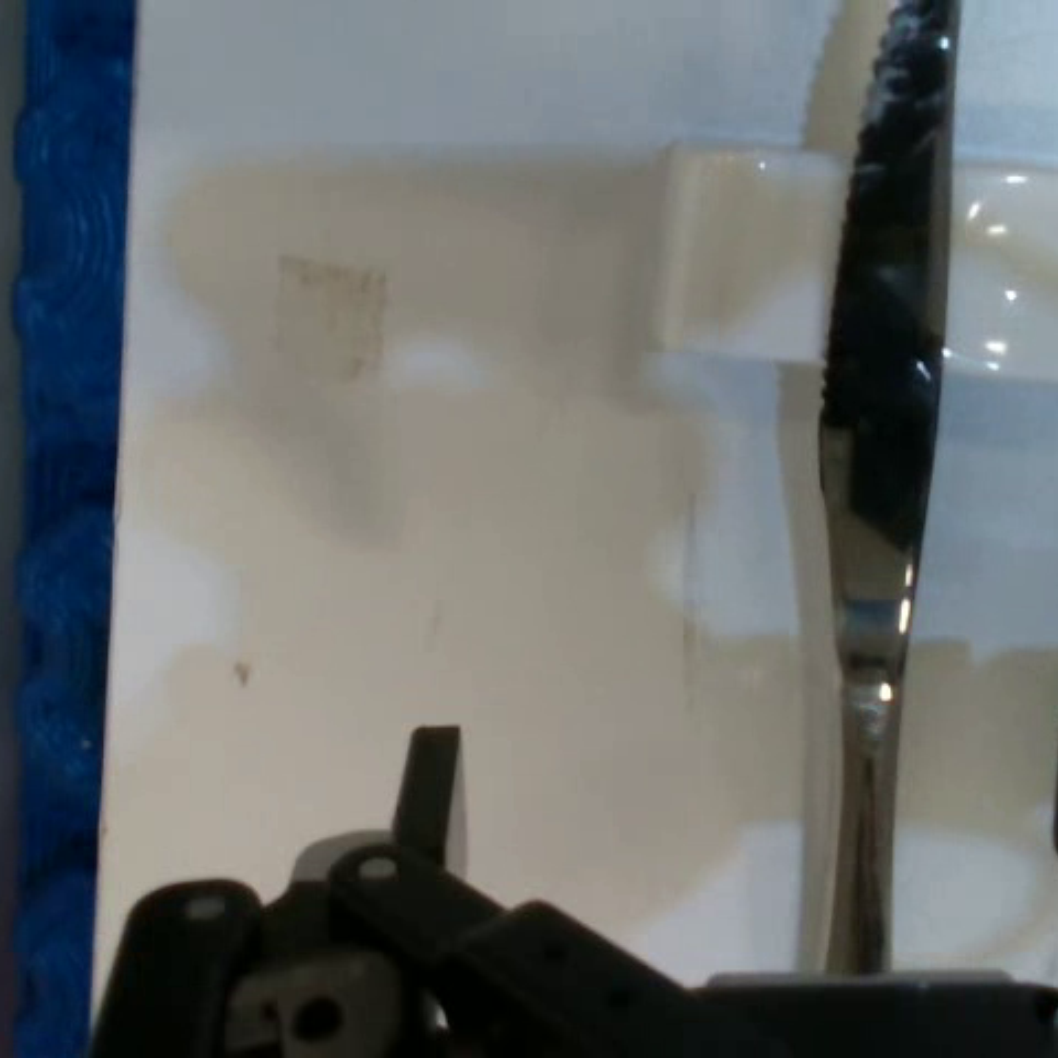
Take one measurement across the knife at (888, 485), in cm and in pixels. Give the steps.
True span ≈ 1.7 cm
Edges: (821, 480), (929, 489)
Span in the image = √((929 - 821)² + (489 - 480)²) = 108 px
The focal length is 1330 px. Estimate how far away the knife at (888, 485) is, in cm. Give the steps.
Depth = focal length × true span / span in the image = 1330 × 1.7 / 108 = 20.9 cm
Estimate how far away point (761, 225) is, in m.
0.206
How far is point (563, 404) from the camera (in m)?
0.233
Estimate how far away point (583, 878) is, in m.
0.258
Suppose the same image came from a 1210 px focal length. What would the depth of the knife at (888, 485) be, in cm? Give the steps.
Depth = focal length × true span / span in the image = 1210 × 1.7 / 108 = 19.0 cm
